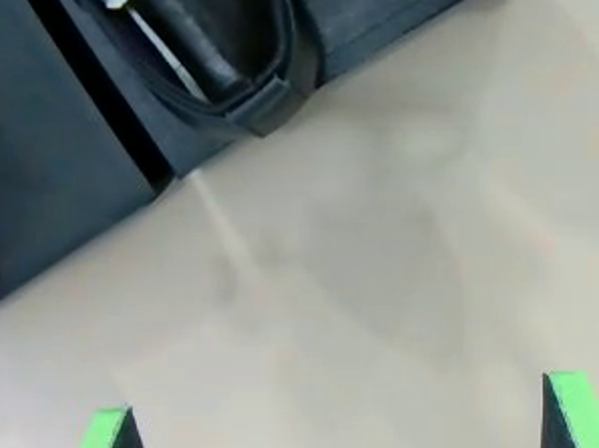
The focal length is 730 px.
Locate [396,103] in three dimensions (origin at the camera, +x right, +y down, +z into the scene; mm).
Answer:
(54, -67, 397)

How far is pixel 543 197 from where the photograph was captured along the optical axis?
388 mm

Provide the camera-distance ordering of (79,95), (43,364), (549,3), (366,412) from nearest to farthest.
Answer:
(79,95) → (549,3) → (366,412) → (43,364)

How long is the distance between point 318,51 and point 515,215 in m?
0.149

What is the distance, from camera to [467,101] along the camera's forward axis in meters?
0.391

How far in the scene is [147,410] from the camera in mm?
436

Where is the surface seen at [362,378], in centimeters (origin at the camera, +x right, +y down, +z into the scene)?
(3.6, 8.9, 41.2)

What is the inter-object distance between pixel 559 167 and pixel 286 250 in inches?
6.32

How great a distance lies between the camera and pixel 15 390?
450 mm

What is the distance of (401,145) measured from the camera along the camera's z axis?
1.308ft

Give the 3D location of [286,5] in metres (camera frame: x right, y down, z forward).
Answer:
(-0.005, -0.079, 0.255)

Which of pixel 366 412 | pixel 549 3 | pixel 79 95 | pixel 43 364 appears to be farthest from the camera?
pixel 43 364

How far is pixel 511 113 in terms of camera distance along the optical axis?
38.7cm

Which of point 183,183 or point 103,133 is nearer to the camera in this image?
point 103,133

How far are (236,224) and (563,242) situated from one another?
0.186 m

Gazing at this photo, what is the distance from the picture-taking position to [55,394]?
1.462ft

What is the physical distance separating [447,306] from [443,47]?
0.475 ft

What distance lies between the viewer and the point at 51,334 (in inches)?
17.42

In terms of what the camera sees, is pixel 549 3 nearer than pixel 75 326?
Yes

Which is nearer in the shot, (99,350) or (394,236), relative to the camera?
(394,236)

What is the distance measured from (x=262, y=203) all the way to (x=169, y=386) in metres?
0.126

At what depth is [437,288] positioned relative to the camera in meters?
0.401

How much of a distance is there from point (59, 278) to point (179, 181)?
0.331 ft
